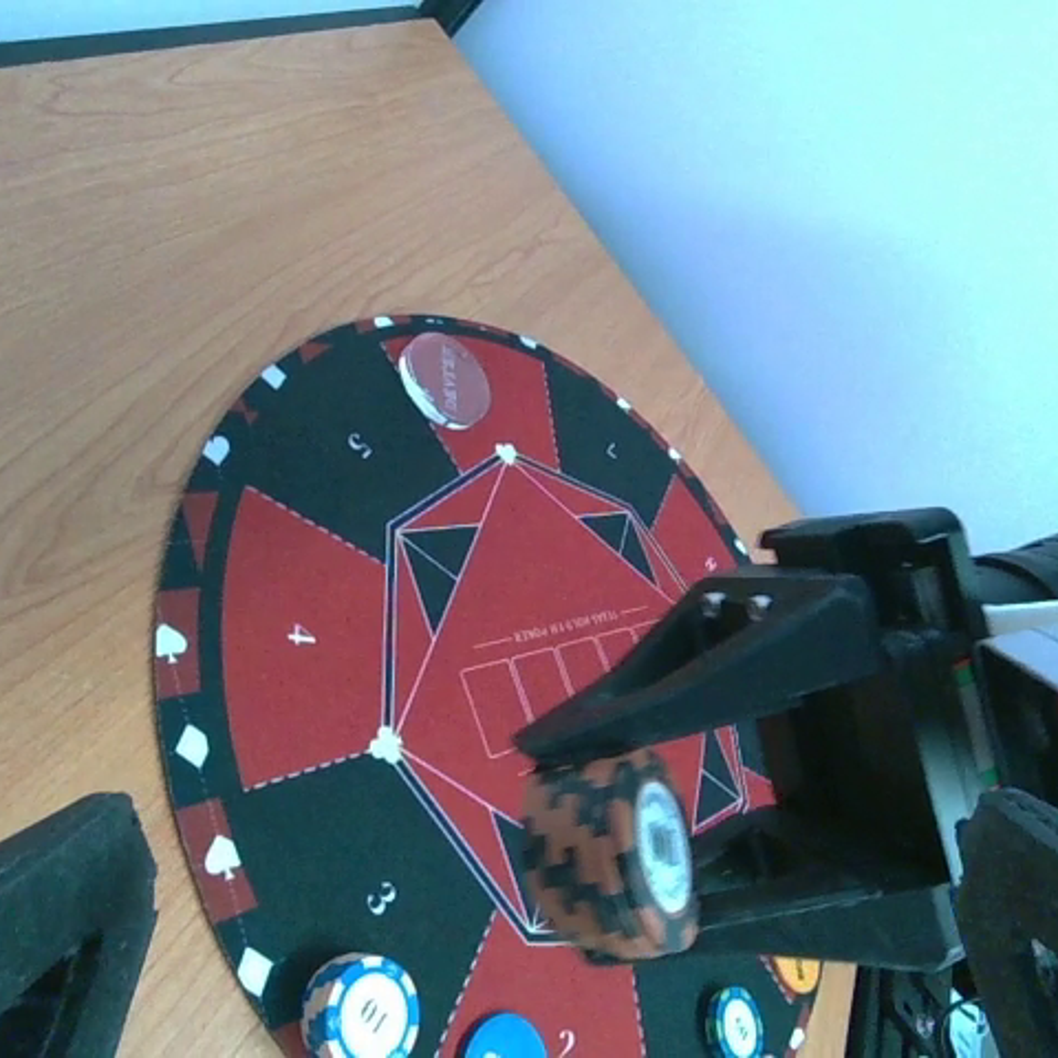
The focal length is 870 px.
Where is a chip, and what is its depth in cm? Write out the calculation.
Pixel: (360, 997)
Edge pixels: (303, 1005), (417, 1005)
Size in pixels = 417 - 303 = 114 px
True size ≈ 4.3 cm
Distance from the camera = focal length * true size / size in pixels = 870 * 4.3 / 114 = 32.8 cm
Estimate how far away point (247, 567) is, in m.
0.37
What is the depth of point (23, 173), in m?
0.38
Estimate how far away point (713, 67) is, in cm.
69.1
